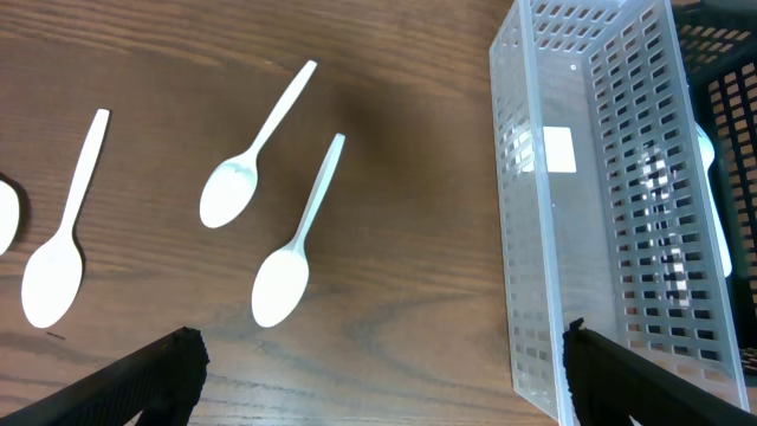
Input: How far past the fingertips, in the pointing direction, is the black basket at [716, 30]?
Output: 31.2 cm.
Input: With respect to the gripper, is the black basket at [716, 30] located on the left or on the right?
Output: Right.
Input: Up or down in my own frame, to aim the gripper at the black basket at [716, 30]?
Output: Up.
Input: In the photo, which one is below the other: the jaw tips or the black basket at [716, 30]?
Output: The jaw tips.
